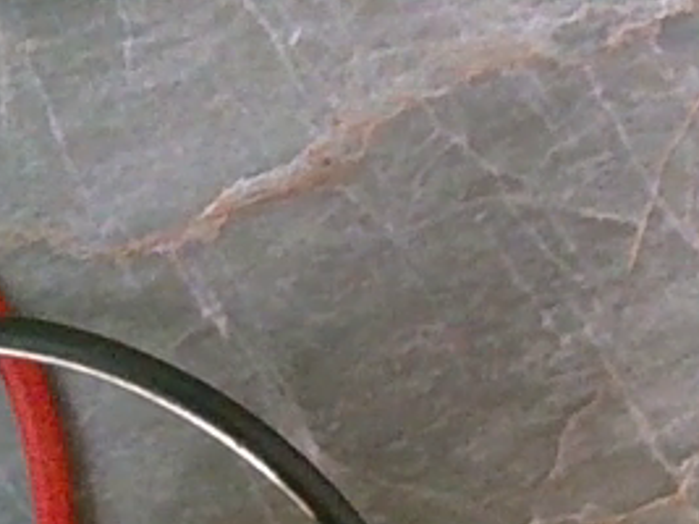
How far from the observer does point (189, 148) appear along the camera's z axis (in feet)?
0.298

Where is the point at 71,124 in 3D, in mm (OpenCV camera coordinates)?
(-24, -12, 92)

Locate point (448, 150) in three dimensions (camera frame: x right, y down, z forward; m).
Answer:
(0.009, -0.009, 0.088)

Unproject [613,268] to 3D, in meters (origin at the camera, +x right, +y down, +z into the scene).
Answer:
(0.023, 0.001, 0.087)

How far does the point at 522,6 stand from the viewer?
0.285 feet

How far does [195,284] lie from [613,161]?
38 millimetres

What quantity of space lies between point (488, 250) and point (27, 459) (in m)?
0.045

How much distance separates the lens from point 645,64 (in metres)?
0.086

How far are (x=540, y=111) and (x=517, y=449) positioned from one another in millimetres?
29

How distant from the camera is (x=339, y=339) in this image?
90 mm

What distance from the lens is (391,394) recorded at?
9.0cm

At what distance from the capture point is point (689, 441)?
87 mm

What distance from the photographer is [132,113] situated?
91 millimetres

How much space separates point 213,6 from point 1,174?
24 millimetres

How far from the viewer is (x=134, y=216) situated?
0.092 metres

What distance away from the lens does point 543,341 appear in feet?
0.289
